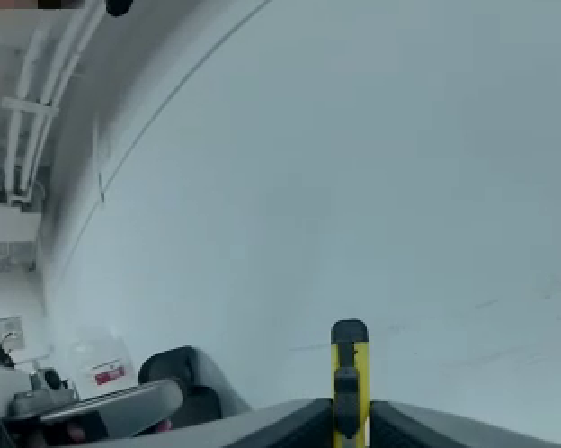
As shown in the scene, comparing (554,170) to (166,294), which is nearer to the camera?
(554,170)

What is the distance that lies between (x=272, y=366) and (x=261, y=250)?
0.332 meters

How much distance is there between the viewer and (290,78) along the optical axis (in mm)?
757

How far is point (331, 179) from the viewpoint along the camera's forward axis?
638 millimetres

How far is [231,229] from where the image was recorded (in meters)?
0.859

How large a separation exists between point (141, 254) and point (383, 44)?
4.203 ft

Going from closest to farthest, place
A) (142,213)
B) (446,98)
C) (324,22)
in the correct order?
(446,98)
(324,22)
(142,213)

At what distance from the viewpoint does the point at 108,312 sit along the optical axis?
5.519 ft

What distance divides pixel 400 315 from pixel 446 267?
0.143 metres

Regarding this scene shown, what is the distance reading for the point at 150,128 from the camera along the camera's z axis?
132.5 cm

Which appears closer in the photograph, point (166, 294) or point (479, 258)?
point (479, 258)

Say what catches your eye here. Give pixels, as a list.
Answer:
- yellow utility knife (349, 432)

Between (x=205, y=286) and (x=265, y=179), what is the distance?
1.407 feet

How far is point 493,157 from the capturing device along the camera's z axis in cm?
40.9

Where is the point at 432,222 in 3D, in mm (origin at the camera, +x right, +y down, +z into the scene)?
(293, -11, 476)

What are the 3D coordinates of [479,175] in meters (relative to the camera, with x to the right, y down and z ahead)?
(0.365, -0.106, 0.424)

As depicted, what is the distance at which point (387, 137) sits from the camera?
55.6 centimetres

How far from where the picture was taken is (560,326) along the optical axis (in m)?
0.290
